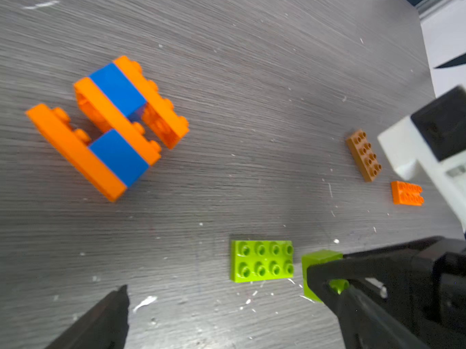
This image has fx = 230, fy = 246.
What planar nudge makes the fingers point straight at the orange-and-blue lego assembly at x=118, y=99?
Left by 7.2 centimetres and up by 6.3 centimetres.

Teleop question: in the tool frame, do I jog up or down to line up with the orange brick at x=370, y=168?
Down.

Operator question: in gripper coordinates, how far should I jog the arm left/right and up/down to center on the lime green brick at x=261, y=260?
Right by 2.9 centimetres and down by 6.6 centimetres.

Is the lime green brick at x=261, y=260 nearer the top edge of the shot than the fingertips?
Yes.

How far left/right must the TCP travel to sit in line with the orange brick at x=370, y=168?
Right by 19.5 centimetres.

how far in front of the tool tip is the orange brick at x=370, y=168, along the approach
22.2 centimetres.

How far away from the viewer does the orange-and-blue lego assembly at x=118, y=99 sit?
14.9 centimetres.

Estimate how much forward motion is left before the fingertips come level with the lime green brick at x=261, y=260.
8.7 centimetres.

